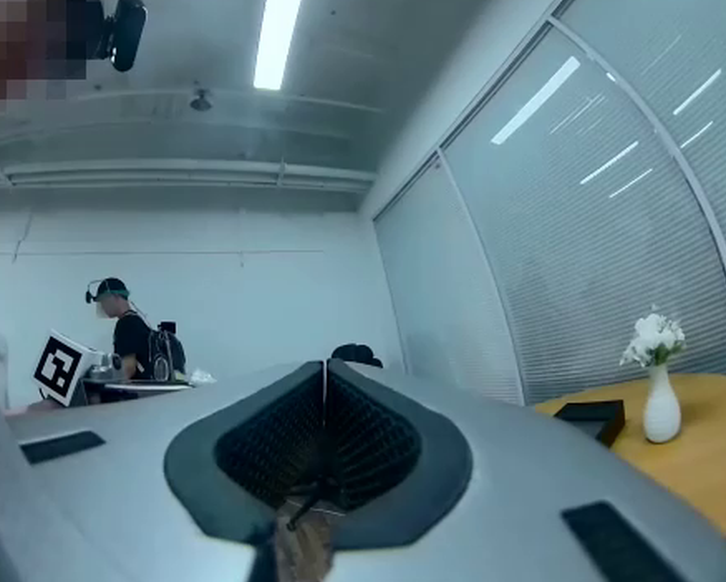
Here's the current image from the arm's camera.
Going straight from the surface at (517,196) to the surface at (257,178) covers 206.2 cm.
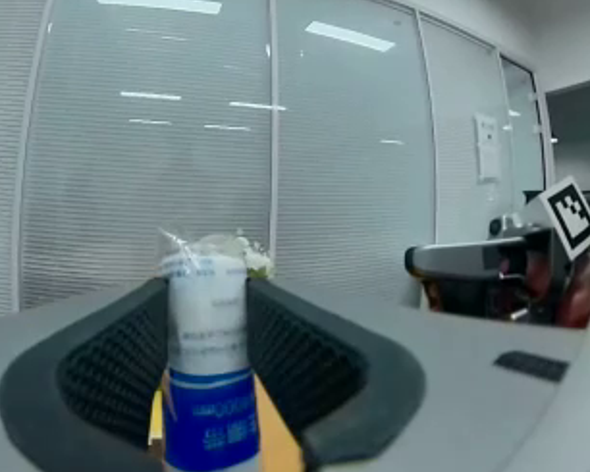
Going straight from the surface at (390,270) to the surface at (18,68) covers 214.6 cm.
